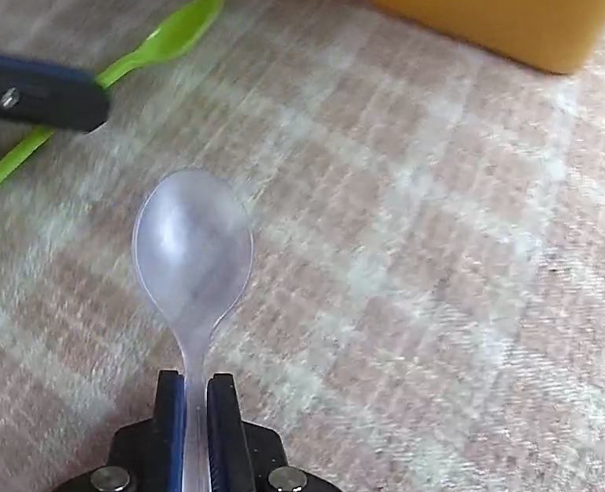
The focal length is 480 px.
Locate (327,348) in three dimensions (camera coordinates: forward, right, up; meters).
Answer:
(0.136, 0.008, -0.029)

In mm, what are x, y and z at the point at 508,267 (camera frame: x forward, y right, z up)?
(149, 68, -6)

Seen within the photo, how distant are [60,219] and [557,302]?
17.0 centimetres

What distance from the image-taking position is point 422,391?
0.132m

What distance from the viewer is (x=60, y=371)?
12.8cm

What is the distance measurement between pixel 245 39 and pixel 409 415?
0.154 metres

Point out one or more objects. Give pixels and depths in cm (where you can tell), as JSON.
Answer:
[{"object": "clear spoon", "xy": [191, 245]}, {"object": "green spoon", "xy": [159, 46], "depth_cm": 16.9}]

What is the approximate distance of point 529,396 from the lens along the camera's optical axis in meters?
0.131

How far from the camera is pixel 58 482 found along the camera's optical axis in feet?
0.375

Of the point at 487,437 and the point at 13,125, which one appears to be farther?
the point at 13,125

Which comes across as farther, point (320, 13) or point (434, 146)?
point (320, 13)

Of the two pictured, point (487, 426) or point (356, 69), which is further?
point (356, 69)

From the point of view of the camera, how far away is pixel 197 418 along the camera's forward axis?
0.362ft

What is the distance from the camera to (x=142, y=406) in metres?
0.126

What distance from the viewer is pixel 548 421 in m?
0.128

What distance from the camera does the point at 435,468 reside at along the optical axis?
0.122 meters

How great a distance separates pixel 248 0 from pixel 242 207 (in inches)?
4.35

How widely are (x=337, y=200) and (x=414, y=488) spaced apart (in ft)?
0.297
